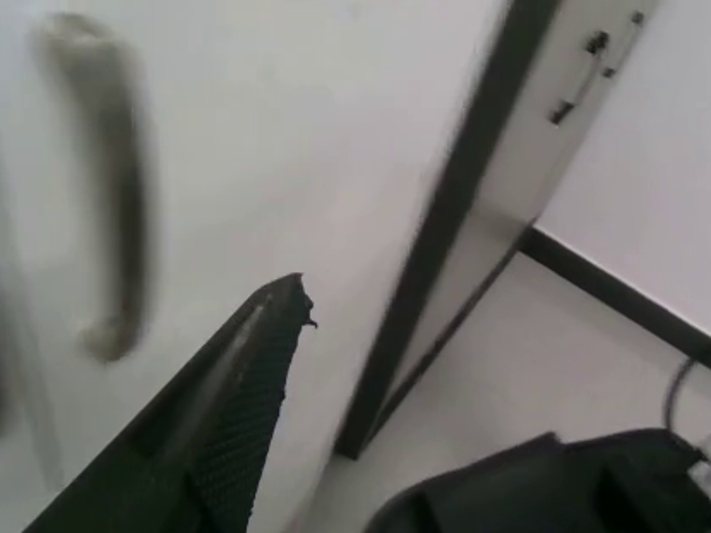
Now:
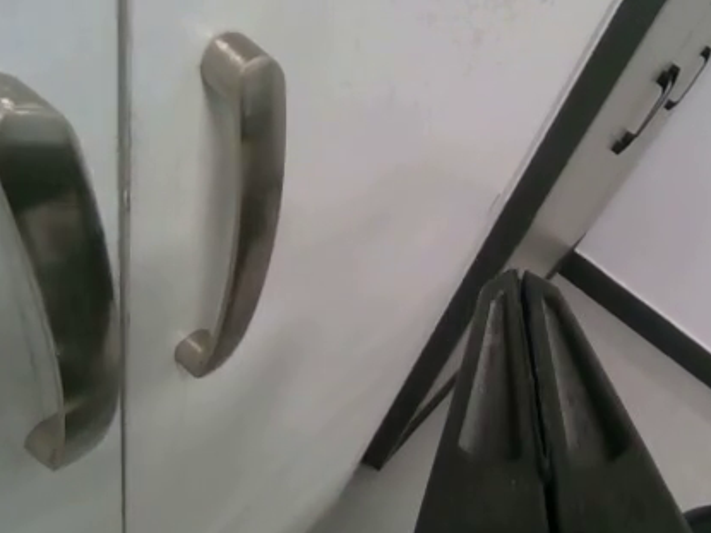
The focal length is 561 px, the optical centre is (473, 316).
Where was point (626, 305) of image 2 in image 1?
[588, 277]
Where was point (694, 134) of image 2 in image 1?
[637, 101]
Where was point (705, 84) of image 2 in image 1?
[642, 50]
